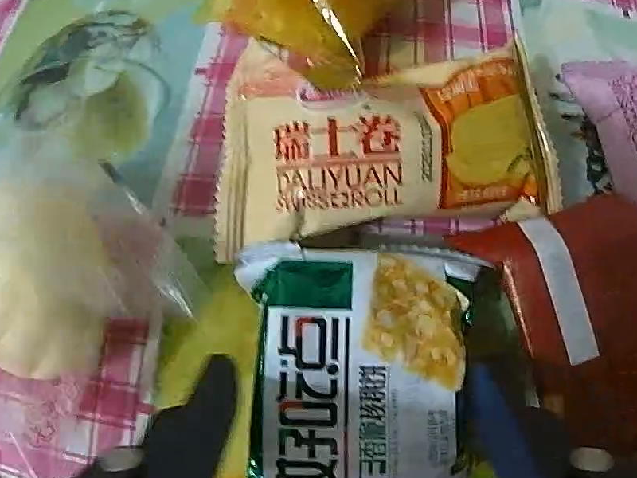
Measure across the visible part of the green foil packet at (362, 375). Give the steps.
Actual size ≈ 5.0 cm
Opposite edges: (255, 370), (462, 381)
Apparent size = √((462 - 255)² + (381 - 370)²) = 207 px
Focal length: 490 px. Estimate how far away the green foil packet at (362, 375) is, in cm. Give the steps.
Depth = focal length × actual size / apparent size = 490 × 5.0 / 207 = 11.8 cm
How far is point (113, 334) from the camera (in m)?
0.14
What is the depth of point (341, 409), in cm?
11.0
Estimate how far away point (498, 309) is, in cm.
13.2
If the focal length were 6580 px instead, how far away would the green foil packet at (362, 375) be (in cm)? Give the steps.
Depth = focal length × actual size / apparent size = 6580 × 5.0 / 207 = 158.9 cm
